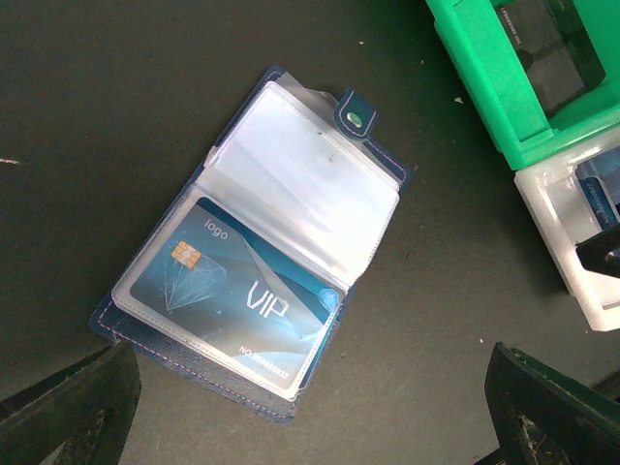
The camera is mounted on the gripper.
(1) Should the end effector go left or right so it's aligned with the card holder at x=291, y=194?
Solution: left
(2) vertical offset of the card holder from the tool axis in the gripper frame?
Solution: up: 0.3 inches
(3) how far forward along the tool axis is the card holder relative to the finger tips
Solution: approximately 4.3 inches
